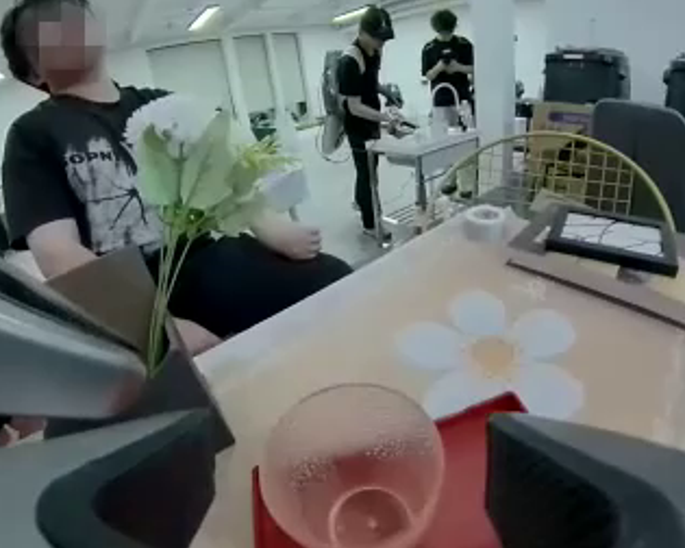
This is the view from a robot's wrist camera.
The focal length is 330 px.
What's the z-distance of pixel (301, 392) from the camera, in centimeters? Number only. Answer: 28.4
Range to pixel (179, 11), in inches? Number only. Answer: 129.3
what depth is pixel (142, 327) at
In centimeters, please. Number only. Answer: 22.8
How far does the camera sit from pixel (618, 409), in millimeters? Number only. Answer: 204
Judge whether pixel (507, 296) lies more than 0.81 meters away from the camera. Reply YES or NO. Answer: NO.
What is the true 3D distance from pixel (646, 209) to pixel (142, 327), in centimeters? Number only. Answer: 93.3
